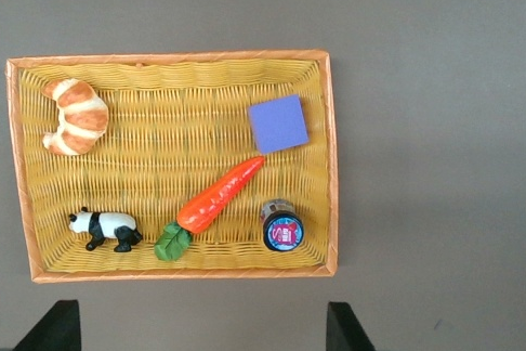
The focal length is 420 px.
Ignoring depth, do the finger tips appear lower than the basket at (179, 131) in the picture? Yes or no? Yes
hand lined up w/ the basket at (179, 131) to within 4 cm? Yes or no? No
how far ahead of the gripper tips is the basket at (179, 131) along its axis 0.417 m
